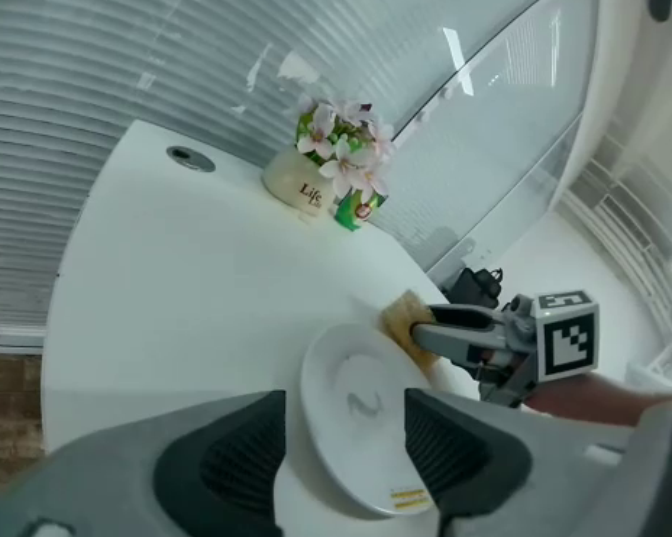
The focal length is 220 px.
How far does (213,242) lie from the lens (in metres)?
0.17

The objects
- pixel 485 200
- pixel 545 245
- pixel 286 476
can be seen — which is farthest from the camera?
pixel 545 245

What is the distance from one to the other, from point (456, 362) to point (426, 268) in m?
1.32

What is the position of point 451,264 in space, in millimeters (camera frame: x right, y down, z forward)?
(939, -47, 1656)

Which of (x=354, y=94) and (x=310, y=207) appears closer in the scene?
(x=310, y=207)

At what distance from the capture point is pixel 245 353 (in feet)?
0.39

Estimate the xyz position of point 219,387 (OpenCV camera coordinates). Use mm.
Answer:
(-60, 59, 94)

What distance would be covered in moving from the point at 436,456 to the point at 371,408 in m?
0.09

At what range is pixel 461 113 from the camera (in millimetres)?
550

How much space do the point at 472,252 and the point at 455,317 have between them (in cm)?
182.5

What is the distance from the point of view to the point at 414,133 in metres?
0.55

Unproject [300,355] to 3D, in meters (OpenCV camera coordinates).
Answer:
(-0.025, 0.061, 0.146)

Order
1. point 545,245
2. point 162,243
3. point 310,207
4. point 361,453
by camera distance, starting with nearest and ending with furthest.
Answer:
point 361,453
point 162,243
point 310,207
point 545,245

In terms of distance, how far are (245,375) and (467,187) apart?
3.661 ft

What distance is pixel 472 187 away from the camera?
920 millimetres

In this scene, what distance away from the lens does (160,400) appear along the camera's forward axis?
0.235 ft

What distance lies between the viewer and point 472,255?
71.50 inches

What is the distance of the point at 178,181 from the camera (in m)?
0.20

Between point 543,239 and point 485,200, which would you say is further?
point 543,239

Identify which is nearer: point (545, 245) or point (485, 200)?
point (485, 200)

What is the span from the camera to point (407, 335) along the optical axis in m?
0.24

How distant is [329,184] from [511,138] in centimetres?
101.5

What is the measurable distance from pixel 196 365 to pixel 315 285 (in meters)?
0.14
